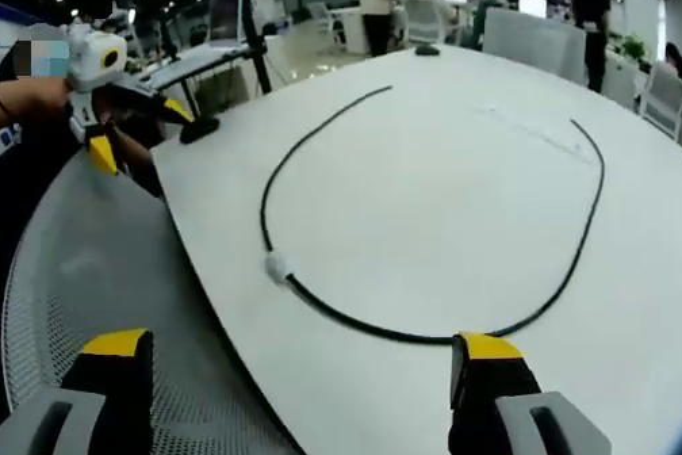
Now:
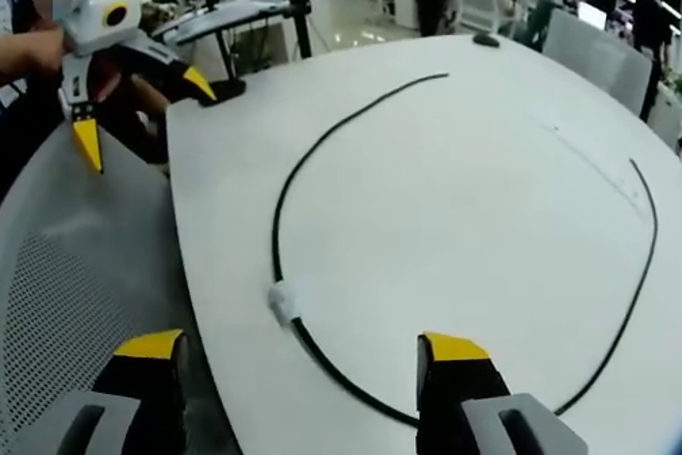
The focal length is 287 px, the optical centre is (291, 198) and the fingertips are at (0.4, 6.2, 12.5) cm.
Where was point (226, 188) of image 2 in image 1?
[216, 202]
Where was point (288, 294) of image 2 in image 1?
[280, 258]
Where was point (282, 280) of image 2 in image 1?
[273, 250]
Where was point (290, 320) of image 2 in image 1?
[284, 277]
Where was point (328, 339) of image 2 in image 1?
[319, 287]
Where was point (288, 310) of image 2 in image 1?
[281, 270]
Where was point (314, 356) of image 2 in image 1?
[308, 300]
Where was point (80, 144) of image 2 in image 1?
[98, 155]
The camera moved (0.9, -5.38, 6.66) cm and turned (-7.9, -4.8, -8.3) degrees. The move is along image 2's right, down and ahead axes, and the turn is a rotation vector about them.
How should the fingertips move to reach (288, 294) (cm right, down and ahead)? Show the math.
Same point in image 1: (280, 258)
Lens distortion: small
Without the rotation = (280, 258) rotated by (7.9, 4.8, 8.3) degrees = (298, 217)
Disparity in y = 217 - 294 = -77 px
Pixels from centre = 217 - 198 = 19 px
Depth = (focal length * move down - pixels from centre * move ahead) / disparity = (287 * (-5.38) - 19 * 6.66) / (-77) = (-1544.06 - 126.54) / (-77) = -1670.6 / (-77) = 21.7 cm
Right of the camera: about -0.2 cm
Down from the camera: about 7.5 cm
Offset = (right, down, depth) - fingertips = (-0.2, 7.5, 21.7) - (0.4, 6.2, 12.5) = (-0.6, 1.3, 9.2) cm
If I closed now, would that point be between the fingertips? no
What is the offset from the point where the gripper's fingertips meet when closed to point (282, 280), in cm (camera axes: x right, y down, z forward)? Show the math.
Same point in image 1: (273, 250)
Lens distortion: small
Without the rotation = (273, 250) rotated by (7.9, 4.8, 8.3) degrees = (293, 209)
Disparity in y = 209 - 280 = -71 px
Pixels from centre = 209 - 198 = 11 px
Depth = (focal length * move down - pixels from centre * move ahead) / disparity = (287 * (-5.38) - 11 * 6.66) / (-71) = (-1544.06 - 73.26) / (-71) = -1617.32 / (-71) = 22.8 cm
Right of the camera: about -0.8 cm
Down from the camera: about 6.7 cm
Offset = (right, down, depth) - fingertips = (-0.8, 6.7, 22.8) - (0.4, 6.2, 12.5) = (-1.2, 0.5, 10.3) cm
If I closed now, would that point be between the fingertips? no
